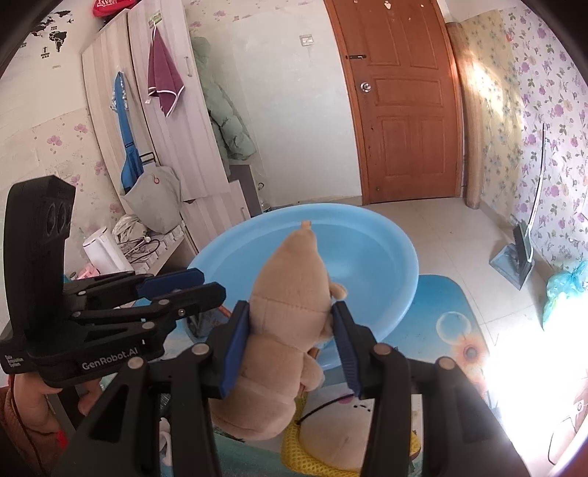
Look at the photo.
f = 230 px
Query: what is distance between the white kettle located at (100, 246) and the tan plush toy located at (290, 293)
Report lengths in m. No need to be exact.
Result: approximately 0.79m
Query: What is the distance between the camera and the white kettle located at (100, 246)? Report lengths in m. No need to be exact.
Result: approximately 0.56m
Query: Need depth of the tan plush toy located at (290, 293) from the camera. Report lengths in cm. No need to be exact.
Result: approximately 10cm
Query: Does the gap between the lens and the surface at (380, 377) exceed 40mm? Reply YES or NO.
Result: YES
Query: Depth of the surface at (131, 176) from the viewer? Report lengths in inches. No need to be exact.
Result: approximately 32in
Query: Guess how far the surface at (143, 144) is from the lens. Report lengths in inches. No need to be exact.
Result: approximately 31in
